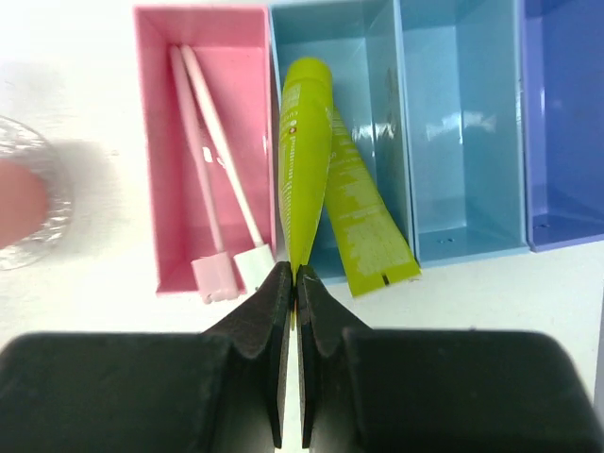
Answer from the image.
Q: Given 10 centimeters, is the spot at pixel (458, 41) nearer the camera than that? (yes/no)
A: No.
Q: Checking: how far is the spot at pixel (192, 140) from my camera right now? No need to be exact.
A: 24 centimeters.
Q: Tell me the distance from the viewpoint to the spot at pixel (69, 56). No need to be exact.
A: 26 centimeters.
